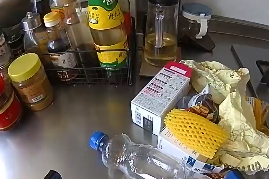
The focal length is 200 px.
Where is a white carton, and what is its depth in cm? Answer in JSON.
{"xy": [161, 94], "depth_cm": 33.8}
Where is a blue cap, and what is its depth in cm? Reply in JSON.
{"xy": [97, 139], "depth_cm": 30.3}
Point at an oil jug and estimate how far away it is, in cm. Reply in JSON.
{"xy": [161, 26], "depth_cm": 35.1}
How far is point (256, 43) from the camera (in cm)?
56.8
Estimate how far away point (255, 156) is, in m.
0.28
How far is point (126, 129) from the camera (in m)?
0.37
